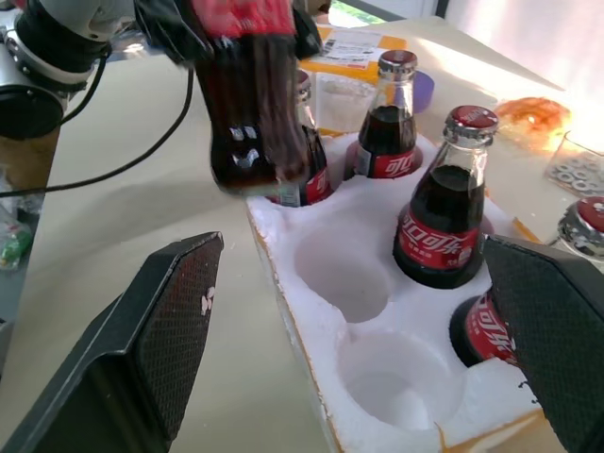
From this vantage point, how far off is the point at (265,224)? No need to be exact.
about 26 cm
What depth would a depth sensor at the camera report for the point at (521,251)? No need to be exact.
about 8 cm
Calculate the distance from the point at (265,224) to the point at (595,273). No need to be exact.
about 21 cm
